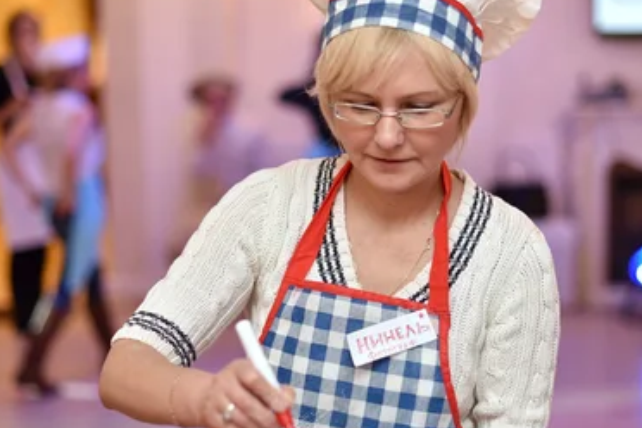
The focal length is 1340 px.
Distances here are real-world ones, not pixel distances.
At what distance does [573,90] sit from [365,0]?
752cm

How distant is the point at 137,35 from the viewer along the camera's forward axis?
8.83m

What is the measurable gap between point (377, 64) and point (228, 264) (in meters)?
0.30

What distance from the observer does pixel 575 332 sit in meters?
7.65

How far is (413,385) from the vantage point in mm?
1474

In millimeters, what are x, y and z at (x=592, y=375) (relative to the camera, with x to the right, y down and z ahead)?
(1285, 762, 6323)

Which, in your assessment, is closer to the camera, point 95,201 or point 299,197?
point 299,197

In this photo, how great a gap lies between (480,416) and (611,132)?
721 cm

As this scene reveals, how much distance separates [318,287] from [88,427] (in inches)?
156

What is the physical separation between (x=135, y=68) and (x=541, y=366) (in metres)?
7.60

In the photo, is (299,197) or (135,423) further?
(135,423)

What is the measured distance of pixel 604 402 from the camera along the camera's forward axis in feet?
18.6

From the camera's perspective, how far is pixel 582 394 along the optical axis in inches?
231

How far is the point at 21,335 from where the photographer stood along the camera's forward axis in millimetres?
6431

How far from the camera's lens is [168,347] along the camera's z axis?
1.46 m

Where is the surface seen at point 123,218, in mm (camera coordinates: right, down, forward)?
(-1309, 29, 8922)

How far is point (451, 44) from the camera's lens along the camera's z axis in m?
1.43

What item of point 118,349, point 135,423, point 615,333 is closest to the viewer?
point 118,349

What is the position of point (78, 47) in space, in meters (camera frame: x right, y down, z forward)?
(-1.09, -0.75, 6.06)

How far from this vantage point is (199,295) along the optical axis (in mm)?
1513

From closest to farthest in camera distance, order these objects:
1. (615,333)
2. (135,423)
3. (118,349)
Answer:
(118,349) → (135,423) → (615,333)

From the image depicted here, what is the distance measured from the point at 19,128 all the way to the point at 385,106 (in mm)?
4864

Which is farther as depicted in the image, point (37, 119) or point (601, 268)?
point (601, 268)
